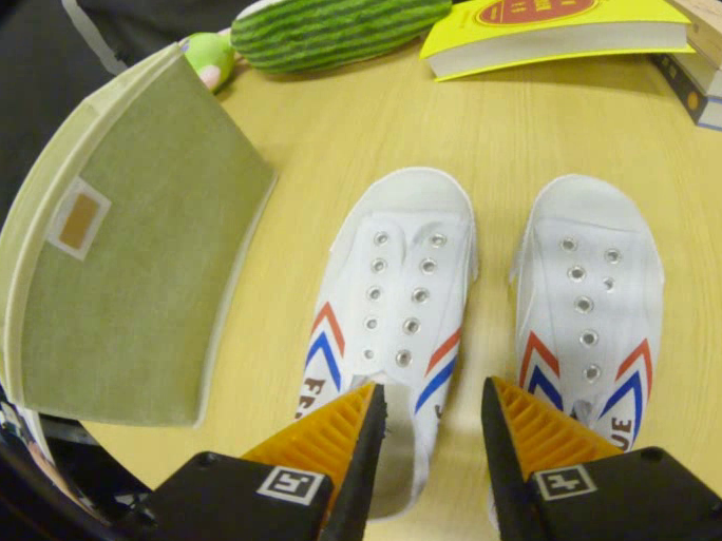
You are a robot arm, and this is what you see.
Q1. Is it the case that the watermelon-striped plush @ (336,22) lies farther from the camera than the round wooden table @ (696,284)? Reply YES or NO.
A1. YES

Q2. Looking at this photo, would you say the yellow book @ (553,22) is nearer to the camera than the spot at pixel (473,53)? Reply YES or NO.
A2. YES

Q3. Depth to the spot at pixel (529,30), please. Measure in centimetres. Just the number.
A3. 19.7

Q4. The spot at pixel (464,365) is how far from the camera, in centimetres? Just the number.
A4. 19.4

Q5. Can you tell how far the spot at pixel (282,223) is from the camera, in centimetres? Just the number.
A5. 28.3

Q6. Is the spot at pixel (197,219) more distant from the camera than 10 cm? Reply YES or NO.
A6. YES

